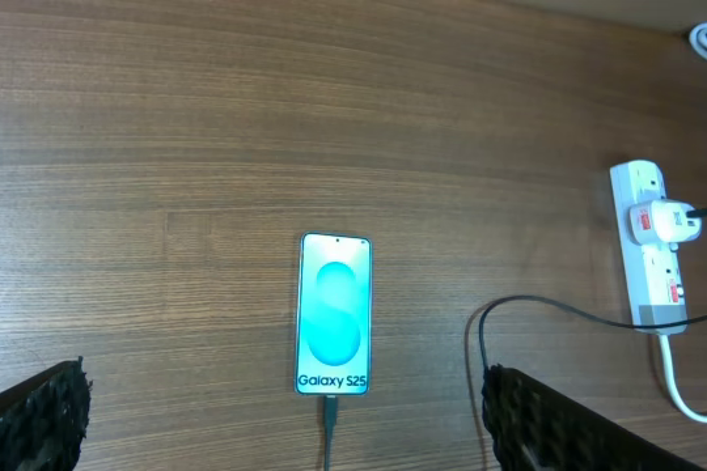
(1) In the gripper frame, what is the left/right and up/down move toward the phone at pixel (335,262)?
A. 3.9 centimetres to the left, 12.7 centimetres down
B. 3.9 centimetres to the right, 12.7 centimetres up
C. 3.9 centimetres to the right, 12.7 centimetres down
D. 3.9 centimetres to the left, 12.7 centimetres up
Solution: C.
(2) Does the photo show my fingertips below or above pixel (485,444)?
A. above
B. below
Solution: A.
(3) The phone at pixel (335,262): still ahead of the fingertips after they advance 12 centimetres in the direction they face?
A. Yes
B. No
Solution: A.
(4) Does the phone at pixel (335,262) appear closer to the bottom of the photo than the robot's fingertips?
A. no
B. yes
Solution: A.
